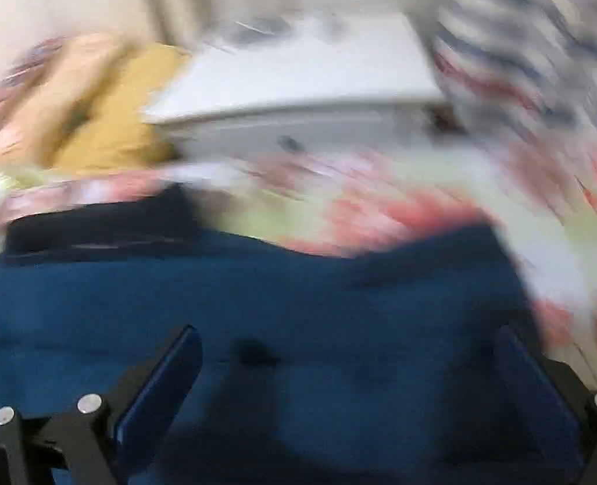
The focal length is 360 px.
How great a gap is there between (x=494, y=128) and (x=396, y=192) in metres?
0.516

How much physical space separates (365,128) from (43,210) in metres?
0.507

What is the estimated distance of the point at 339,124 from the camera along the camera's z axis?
1.939ft

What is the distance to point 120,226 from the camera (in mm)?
226

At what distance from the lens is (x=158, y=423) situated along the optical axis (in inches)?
3.18

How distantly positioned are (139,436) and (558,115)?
0.574 m

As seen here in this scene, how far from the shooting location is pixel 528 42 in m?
0.439

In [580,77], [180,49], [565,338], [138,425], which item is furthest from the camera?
[180,49]

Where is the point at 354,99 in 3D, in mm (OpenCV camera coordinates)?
(86, -231, 544)

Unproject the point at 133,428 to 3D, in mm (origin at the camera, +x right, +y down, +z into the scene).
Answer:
(-39, 43, 69)

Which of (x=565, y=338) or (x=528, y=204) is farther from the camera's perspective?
(x=528, y=204)

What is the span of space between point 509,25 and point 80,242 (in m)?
0.649

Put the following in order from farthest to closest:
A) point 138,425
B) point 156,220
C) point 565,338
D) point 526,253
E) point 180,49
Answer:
point 180,49, point 156,220, point 526,253, point 565,338, point 138,425

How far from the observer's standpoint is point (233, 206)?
241mm

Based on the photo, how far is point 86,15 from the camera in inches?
28.71

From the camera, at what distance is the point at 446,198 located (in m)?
0.216

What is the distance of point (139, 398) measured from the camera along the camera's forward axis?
0.246 ft

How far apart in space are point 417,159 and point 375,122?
0.376 m

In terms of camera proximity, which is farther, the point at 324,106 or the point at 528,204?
the point at 324,106

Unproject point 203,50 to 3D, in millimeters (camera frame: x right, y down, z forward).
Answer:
(-239, -447, 746)

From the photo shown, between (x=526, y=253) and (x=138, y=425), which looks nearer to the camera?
(x=138, y=425)

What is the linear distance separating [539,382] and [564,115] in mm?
502

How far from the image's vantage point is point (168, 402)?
8.8 centimetres
